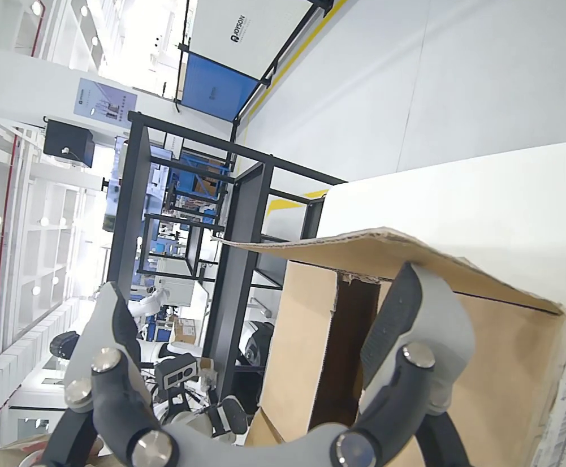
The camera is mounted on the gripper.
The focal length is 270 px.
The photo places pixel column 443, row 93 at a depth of one hundred twenty centimetres.
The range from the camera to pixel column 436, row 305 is eight centimetres.
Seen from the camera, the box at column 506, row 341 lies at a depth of fourteen centimetres.
